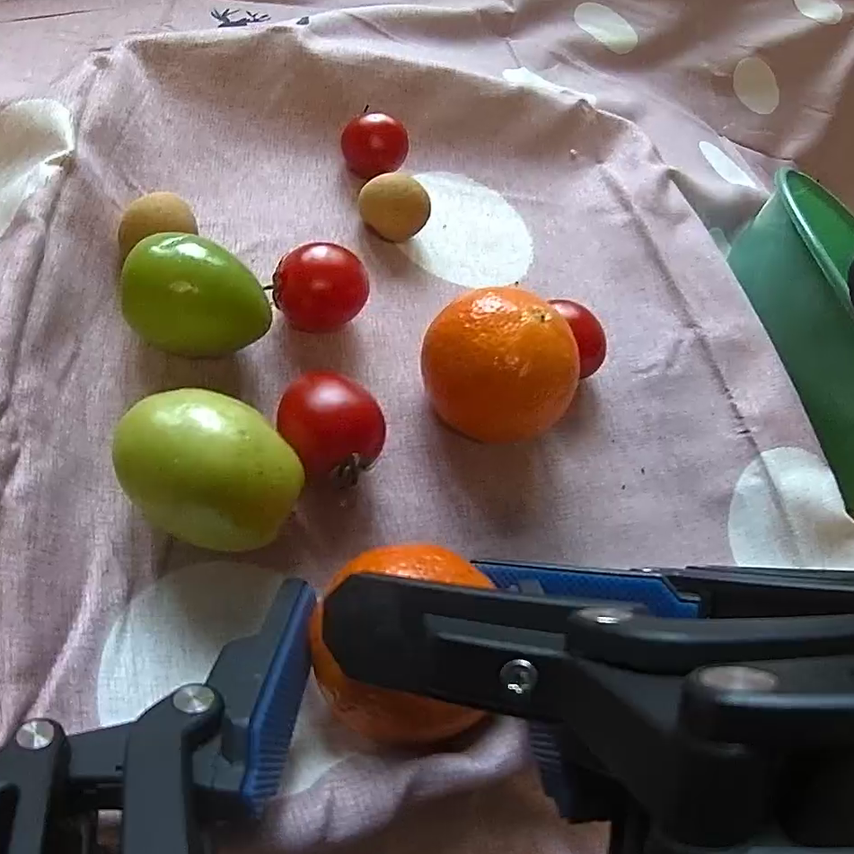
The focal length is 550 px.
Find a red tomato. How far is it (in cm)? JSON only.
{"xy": [330, 418], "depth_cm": 13.3}
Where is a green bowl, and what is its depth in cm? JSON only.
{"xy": [794, 257], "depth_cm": 18.6}
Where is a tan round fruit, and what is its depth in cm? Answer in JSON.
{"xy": [395, 204], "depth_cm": 18.3}
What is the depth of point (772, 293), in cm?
20.3
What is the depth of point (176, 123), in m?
0.177
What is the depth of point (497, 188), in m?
0.235
